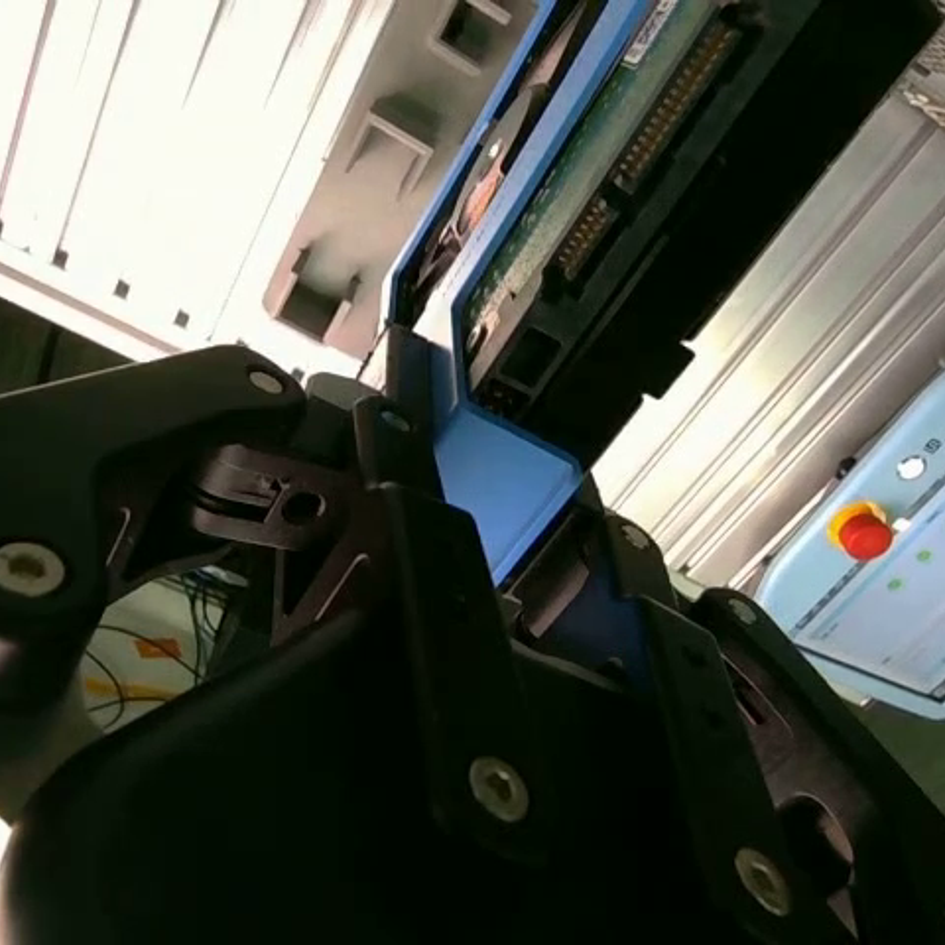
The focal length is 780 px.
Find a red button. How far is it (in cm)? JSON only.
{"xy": [865, 536], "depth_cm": 48.6}
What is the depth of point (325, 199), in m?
0.44
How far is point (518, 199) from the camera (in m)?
0.15
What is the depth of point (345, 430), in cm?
11.7
